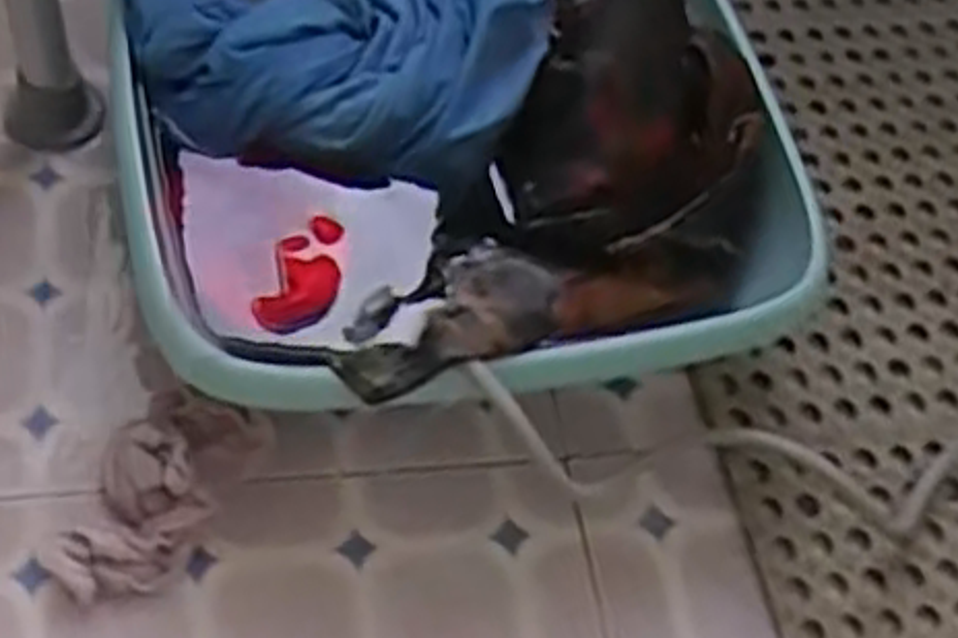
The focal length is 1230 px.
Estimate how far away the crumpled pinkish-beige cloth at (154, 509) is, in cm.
58.3
